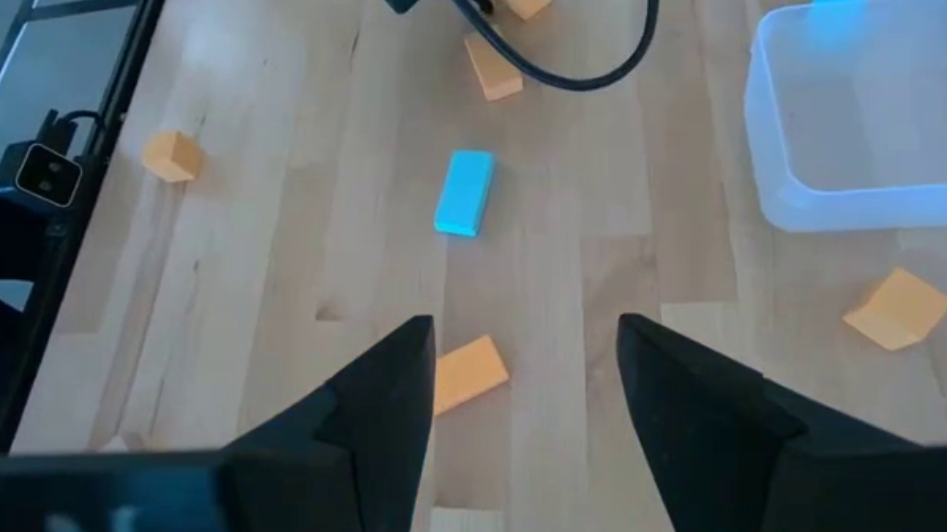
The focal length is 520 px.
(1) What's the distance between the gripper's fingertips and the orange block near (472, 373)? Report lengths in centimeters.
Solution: 22.0 cm
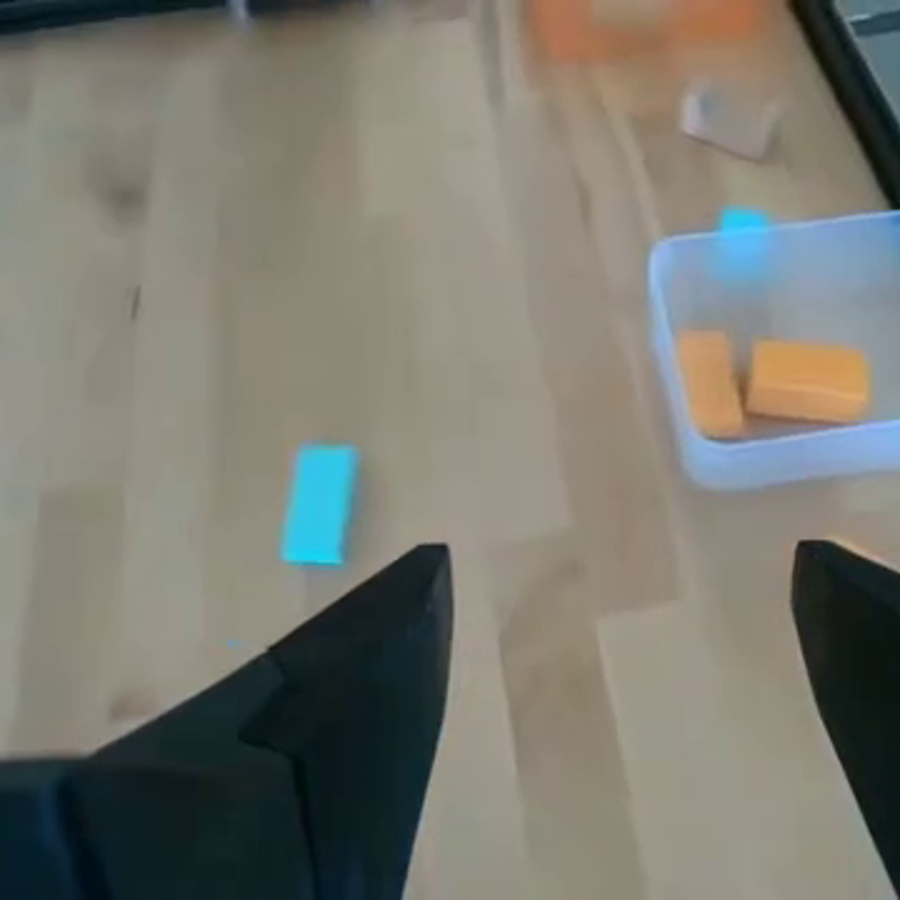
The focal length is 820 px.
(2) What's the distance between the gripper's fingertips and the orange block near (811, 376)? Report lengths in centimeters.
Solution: 35.5 cm
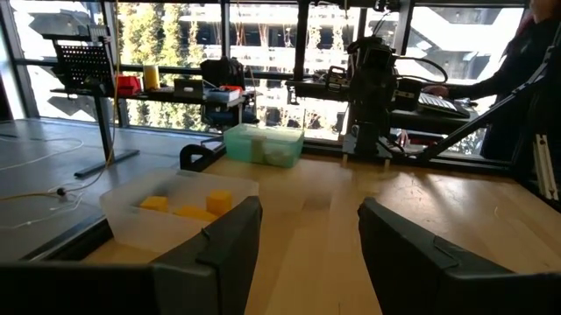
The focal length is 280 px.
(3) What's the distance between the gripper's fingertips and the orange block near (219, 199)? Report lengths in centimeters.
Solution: 34.1 cm
